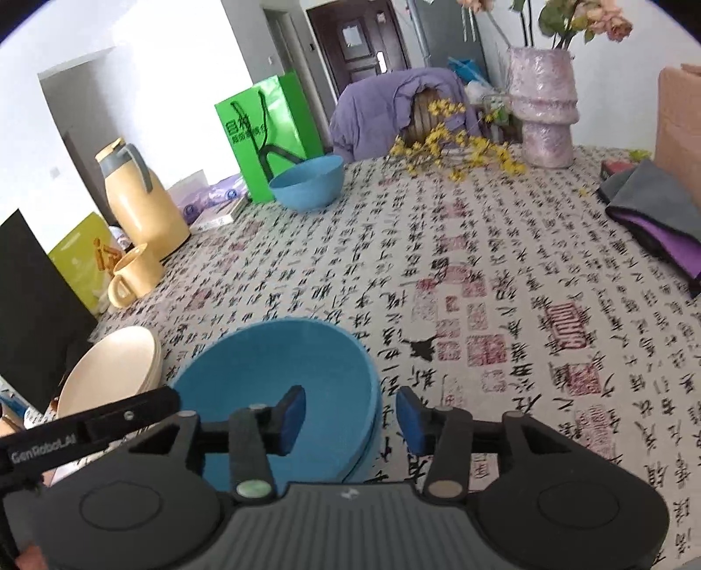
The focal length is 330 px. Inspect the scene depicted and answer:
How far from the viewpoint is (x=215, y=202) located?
756 mm

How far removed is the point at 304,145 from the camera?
0.61m

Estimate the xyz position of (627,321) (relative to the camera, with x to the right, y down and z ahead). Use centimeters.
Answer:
(26.9, 0.4, 23.4)

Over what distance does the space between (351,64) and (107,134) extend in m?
3.41

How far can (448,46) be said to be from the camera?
206.4 cm

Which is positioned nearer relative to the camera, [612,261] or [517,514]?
[517,514]

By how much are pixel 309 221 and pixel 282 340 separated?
389 millimetres

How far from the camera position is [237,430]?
79 millimetres

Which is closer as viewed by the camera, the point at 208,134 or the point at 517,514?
the point at 517,514

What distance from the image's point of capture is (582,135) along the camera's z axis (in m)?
0.84

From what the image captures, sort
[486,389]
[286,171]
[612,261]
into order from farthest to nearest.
[286,171]
[612,261]
[486,389]

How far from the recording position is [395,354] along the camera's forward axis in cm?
29.7

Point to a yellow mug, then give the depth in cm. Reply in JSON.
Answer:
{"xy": [131, 274], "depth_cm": 52.9}

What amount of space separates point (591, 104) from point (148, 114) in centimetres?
370.4

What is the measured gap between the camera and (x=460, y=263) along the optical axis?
0.36 m

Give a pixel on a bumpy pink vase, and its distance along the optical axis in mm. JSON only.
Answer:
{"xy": [543, 106], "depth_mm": 407}

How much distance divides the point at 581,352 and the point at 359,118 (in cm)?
118.7

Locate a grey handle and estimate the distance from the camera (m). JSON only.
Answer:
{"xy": [139, 162], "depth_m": 0.520}

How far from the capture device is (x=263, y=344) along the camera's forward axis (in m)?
0.22

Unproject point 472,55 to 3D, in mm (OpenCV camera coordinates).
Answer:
(1074, -2336, 2060)
